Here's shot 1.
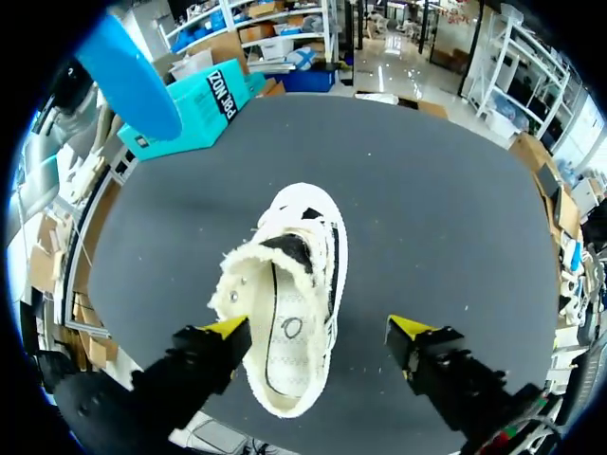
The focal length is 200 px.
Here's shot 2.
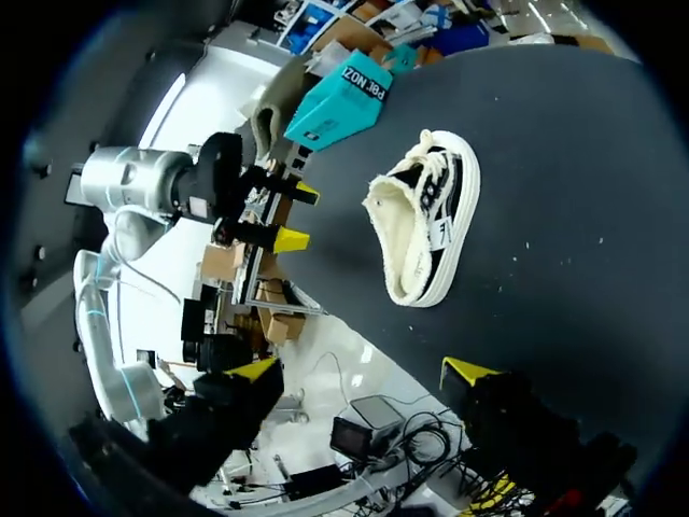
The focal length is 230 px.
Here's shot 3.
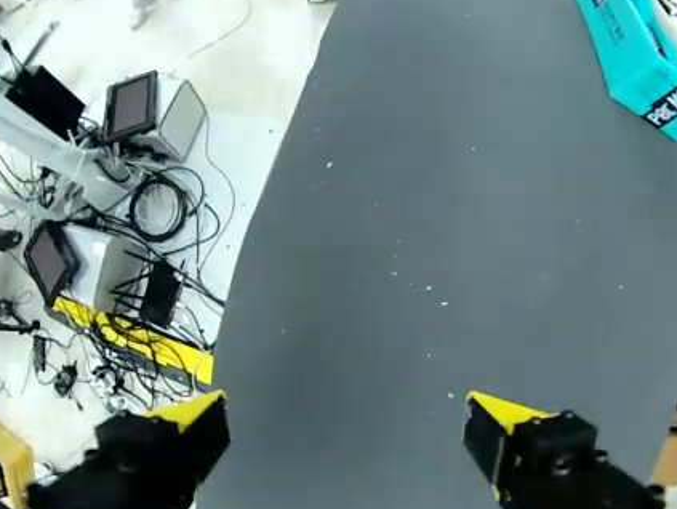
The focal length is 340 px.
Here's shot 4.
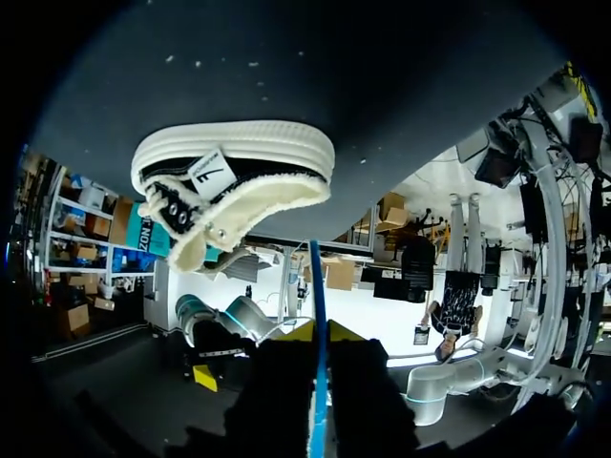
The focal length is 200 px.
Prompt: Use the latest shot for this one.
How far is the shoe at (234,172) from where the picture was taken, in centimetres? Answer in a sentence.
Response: From the lens, the shoe at (234,172) is about 14.0 centimeters away.

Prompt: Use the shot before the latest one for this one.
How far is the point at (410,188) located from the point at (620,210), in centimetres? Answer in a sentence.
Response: The Euclidean distance from the point at (410,188) to the point at (620,210) measures 31.9 centimeters.

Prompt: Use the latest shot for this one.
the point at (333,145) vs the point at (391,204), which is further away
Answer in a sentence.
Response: Between the point at (333,145) and the point at (391,204), the object deeper in the scene is the point at (391,204).

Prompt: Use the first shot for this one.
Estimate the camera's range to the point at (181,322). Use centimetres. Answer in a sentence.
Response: The camera is separated from the point at (181,322) by 22.4 centimeters.

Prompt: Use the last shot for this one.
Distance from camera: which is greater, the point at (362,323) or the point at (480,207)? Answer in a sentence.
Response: As for the point at (362,323) and the point at (480,207), the farther away is the point at (362,323).

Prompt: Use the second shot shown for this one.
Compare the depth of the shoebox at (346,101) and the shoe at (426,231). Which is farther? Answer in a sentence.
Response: Comparing how far the shoebox at (346,101) and the shoe at (426,231) are from the camera, the farther is the shoebox.

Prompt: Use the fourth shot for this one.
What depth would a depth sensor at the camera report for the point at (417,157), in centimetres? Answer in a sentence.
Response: The z-distance from the camera to the point at (417,157) is 15.7 centimeters.

